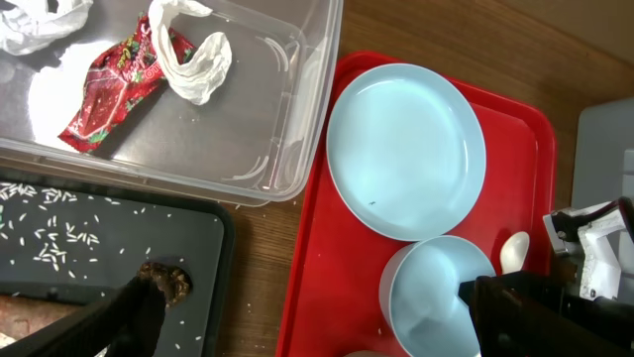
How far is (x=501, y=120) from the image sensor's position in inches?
15.40

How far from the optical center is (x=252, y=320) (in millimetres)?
295

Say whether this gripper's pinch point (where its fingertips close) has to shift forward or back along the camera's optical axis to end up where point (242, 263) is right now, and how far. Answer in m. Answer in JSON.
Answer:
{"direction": "forward", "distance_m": 0.203}

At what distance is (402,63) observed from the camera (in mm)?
342

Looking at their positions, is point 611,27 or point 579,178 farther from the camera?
point 611,27

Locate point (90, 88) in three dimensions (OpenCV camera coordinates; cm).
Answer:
(-18.5, -7.4, 26.0)

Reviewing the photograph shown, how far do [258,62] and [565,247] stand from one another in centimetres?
32.1

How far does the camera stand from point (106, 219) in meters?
0.270

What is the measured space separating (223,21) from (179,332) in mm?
290

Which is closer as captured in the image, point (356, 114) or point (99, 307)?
point (99, 307)

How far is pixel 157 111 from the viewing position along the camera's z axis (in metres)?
0.288

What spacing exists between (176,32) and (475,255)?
13.88 inches

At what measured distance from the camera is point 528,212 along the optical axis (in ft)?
1.271

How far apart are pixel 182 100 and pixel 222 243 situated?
13.6 centimetres

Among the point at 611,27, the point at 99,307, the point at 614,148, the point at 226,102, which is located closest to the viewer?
the point at 99,307

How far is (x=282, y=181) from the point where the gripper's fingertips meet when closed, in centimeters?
21.2

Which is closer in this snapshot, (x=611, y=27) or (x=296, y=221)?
(x=296, y=221)

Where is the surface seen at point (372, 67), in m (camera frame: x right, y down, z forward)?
(0.060, -0.121, 0.349)

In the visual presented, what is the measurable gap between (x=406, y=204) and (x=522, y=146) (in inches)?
7.15

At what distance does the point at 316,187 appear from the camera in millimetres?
320

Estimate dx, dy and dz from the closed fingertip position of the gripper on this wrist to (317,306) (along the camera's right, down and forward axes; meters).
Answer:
(0.001, 0.089, 0.213)

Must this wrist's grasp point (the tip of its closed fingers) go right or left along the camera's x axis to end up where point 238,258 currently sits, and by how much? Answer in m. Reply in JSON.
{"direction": "left", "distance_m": 0.073}

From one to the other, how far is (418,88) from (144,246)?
1.042 ft

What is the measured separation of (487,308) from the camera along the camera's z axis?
0.087 meters

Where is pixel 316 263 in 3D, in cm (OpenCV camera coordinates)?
(-0.1, 8.1, 31.3)

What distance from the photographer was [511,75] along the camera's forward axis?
16.06 inches

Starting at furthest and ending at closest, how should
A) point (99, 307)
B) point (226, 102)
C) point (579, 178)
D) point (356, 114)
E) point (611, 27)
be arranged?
point (611, 27), point (579, 178), point (356, 114), point (226, 102), point (99, 307)
